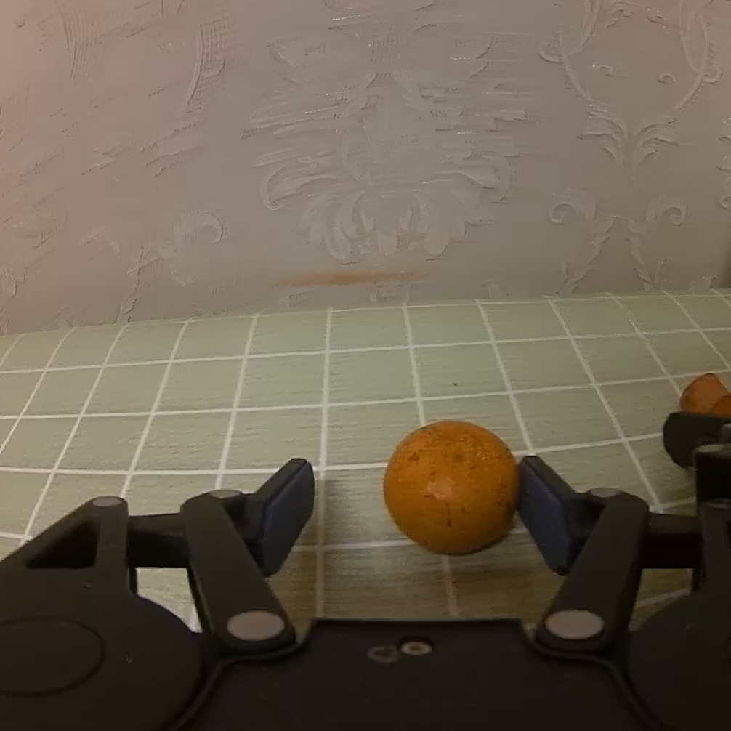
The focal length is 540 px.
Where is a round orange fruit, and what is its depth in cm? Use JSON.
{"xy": [452, 480], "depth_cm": 13.4}
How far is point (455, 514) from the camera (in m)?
0.132
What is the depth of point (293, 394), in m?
0.219
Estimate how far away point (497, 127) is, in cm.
26.5
